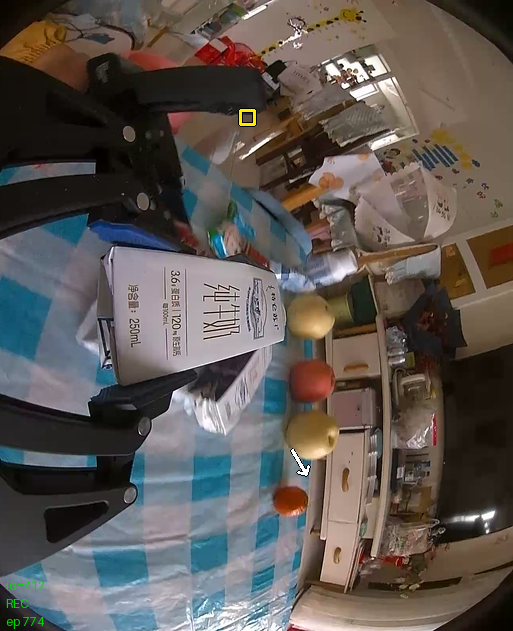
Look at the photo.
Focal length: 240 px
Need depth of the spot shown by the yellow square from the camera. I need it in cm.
178.6
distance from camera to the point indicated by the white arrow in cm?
35.7
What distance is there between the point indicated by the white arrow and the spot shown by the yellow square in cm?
265.4
